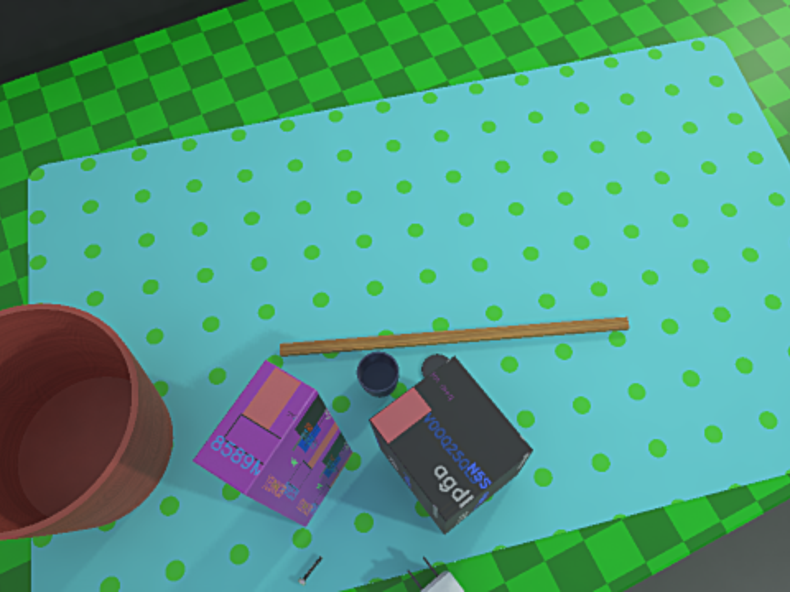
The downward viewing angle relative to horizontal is 66 deg.
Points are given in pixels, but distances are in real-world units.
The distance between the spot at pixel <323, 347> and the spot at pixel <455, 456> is 16.0 centimetres.
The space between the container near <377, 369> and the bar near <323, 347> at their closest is 1.1 centimetres.
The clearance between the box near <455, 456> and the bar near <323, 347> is 3.9 centimetres.
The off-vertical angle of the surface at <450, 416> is 90 deg.
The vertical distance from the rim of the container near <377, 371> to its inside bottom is 1.7 centimetres.
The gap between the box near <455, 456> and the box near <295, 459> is 1.9 centimetres.
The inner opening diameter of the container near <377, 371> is 2.7 centimetres.
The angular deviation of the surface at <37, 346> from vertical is 8 deg.
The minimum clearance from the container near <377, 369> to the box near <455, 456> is 2.6 centimetres.
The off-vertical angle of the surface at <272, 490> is 0 deg.
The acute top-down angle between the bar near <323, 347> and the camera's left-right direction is 3 deg.
